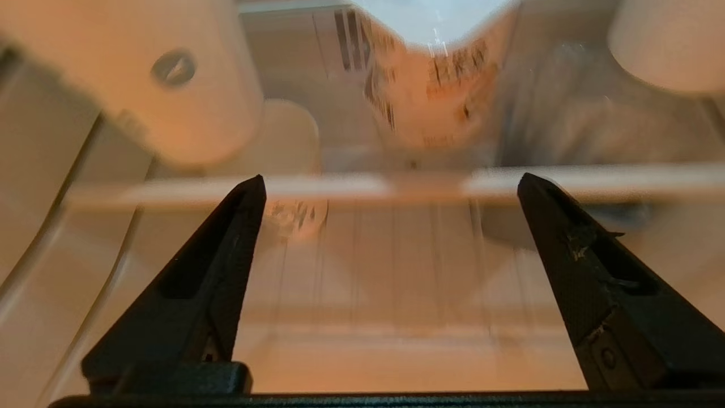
**Question:** Please report the distance between the lens and the blurred cup at [435, 85]. (in centimeters) Round it. Digits only.
**Answer:** 12

**Question:** The point at [306, 274] farther than the point at [231, 145] by in centimeters? Round it. Digits only.
**Answer:** 12

**Question:** Range to the point at [625, 78] in centimeters? Round it. Digits only.
**Answer:** 15

**Question:** How much farther off is the point at [498, 275] than the point at [393, 111] in centimeters? Round it. Digits only.
**Answer:** 13

**Question:** Give me the depth of the point at [463, 373]. (in centimeters) Round it. Digits only.
**Answer:** 24

